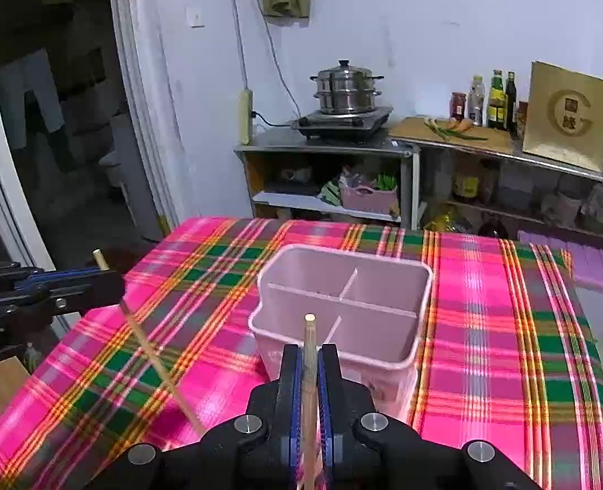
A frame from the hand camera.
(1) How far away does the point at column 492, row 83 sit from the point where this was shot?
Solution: 116.7 centimetres.
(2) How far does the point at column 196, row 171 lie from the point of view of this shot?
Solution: 127.2 centimetres from the camera.
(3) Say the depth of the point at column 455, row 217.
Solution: The depth is 149.1 centimetres.
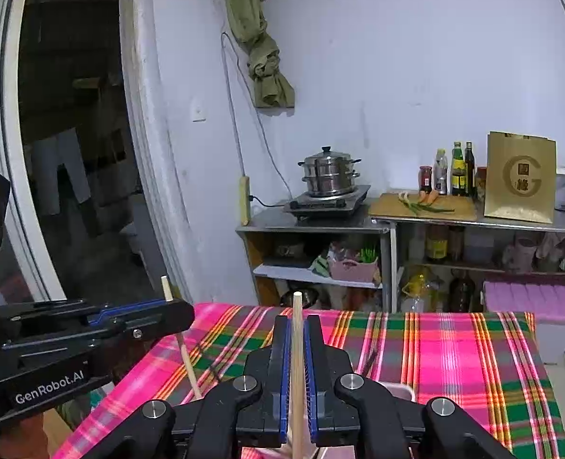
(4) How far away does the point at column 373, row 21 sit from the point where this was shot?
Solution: 119.7 centimetres.
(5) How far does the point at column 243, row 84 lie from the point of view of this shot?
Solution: 143.1 centimetres from the camera.
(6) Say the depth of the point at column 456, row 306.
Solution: The depth is 134.6 centimetres.
